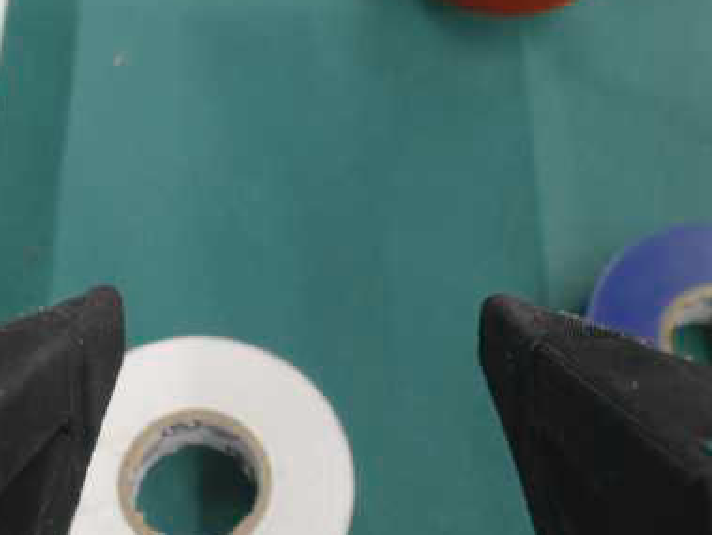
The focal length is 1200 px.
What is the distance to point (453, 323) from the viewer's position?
0.331 metres

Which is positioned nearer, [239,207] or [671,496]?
[671,496]

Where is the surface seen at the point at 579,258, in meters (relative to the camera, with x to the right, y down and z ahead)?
(0.063, -0.003, 0.346)

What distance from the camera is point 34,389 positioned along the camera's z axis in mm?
126

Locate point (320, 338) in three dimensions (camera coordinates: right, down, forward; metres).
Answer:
(-0.010, 0.019, 0.324)

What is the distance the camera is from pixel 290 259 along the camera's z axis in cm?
33.6

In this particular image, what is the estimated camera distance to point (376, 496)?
0.304 metres

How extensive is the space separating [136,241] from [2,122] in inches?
2.29

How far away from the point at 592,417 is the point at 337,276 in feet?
0.696

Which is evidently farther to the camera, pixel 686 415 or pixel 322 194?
pixel 322 194

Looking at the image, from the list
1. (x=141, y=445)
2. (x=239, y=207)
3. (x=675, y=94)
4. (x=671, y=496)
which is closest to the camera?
(x=671, y=496)

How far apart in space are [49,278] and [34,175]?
0.114ft

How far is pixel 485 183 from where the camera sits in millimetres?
355

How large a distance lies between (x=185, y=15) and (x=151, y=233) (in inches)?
3.19

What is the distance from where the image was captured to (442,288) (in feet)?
1.103

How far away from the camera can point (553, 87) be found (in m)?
0.376

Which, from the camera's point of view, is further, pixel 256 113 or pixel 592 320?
pixel 256 113

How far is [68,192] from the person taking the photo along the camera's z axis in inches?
13.34

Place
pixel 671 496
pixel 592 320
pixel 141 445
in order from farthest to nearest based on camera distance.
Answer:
pixel 592 320 > pixel 141 445 > pixel 671 496

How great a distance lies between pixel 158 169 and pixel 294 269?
5.1 centimetres

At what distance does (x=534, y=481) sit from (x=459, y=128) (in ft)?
0.739

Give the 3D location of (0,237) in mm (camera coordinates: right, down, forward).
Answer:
(-99, -8, 329)

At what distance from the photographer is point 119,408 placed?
28.6 centimetres
